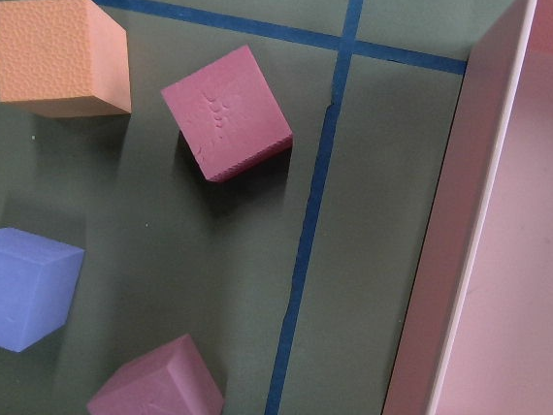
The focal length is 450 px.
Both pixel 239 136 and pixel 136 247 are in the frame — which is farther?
pixel 136 247

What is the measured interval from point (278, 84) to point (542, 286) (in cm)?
23.4

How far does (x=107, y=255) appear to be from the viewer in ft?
1.062

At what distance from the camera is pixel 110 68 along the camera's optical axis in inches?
11.18

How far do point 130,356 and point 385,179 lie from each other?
0.225 meters

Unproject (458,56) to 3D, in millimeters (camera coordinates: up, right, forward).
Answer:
(104, 125, 306)

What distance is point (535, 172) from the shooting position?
307mm

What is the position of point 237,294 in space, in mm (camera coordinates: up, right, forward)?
(-63, -28, 322)

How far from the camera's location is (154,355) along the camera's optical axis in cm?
31.2

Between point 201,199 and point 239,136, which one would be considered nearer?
point 239,136

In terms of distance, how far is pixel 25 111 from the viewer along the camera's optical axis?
0.318 meters

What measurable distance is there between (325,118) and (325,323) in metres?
0.146

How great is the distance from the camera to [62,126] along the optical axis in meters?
0.318

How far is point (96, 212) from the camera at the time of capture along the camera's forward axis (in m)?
0.322

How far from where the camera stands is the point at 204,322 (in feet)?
1.065

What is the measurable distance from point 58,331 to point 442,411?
0.938 ft

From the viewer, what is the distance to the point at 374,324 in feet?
1.051

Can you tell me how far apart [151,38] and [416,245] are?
23.5 cm

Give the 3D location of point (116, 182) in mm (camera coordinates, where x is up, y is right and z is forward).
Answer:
(18, -113, 319)

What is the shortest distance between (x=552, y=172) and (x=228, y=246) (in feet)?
0.762

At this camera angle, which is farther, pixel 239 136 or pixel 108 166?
pixel 108 166
